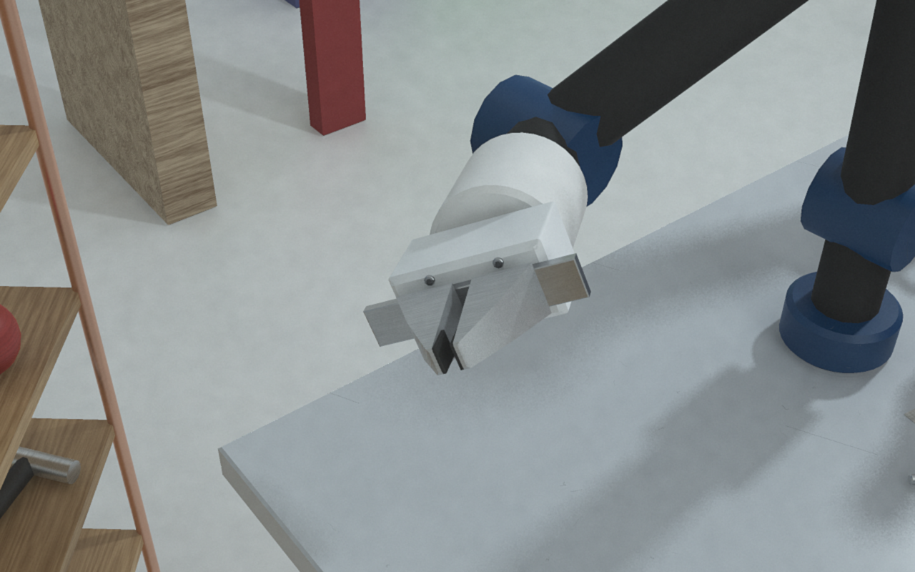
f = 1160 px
the surface at [268, 82] to the surface at [888, 312] depth separation (inches): 79.8
camera depth of the surface at [105, 324] (inches): 84.0
the surface at [819, 160] / the surface at [268, 82] distance (inches): 79.1
distance camera to the surface at [819, 160] (inches): 40.2
sensor-to-surface at [0, 353] distance (inches): 43.1
the surface at [425, 257] z-depth (inches): 21.3
